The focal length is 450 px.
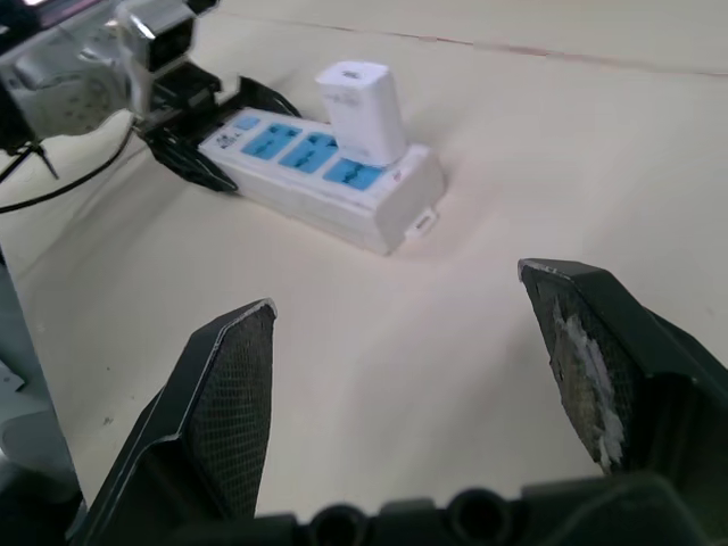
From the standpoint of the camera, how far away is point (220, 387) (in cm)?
7.1

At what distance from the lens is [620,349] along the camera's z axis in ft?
0.20

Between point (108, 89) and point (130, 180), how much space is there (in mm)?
76

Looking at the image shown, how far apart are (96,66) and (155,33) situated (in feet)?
0.26

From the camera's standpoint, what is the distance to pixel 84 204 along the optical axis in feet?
1.25

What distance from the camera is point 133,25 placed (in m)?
0.28

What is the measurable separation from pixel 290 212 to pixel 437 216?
0.09 m

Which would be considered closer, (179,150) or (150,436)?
(150,436)

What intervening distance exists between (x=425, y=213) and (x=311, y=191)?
2.45 inches

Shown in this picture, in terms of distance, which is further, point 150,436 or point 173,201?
point 173,201

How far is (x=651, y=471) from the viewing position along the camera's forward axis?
6.2 centimetres

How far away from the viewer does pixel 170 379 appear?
6.8cm

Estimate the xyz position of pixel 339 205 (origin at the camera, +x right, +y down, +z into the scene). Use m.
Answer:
(-0.010, -0.034, 0.228)

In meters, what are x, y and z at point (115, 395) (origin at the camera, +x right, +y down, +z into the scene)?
(-0.137, 0.069, 0.251)

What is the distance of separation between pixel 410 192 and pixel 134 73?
228 millimetres

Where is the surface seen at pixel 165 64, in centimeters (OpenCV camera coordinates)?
(-13.7, -14.8, 31.6)

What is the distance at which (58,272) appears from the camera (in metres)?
0.34

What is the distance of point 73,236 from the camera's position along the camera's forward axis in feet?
1.18

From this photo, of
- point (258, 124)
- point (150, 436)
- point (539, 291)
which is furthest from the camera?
point (258, 124)

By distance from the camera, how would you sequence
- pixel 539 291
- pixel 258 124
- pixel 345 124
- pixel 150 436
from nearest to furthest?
1. pixel 150 436
2. pixel 539 291
3. pixel 345 124
4. pixel 258 124

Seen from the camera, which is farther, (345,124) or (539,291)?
(345,124)

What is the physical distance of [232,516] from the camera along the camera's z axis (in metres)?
0.07

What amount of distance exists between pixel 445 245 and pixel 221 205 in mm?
182
